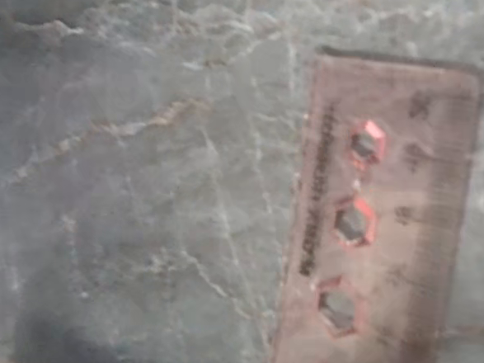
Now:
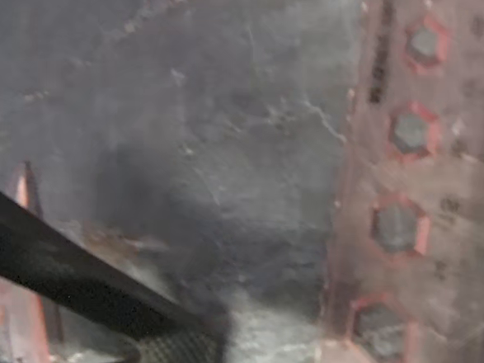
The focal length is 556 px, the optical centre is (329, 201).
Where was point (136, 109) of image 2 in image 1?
[33, 251]
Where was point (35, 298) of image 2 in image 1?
out of view
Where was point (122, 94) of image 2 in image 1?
[20, 236]
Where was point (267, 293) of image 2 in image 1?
out of view
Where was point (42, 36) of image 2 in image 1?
out of view
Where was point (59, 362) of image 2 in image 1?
out of view
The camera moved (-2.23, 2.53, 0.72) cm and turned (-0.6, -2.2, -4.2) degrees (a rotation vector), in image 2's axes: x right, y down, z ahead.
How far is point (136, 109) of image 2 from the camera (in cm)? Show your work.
Match in image 1: (33, 251)
Lens distortion: small, but non-square pixels can throw off triangulation
Depth ≈ 13.2 cm
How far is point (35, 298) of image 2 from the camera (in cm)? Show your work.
Match in image 1: out of view, so can't triangulate
Depth ≈ 14.9 cm
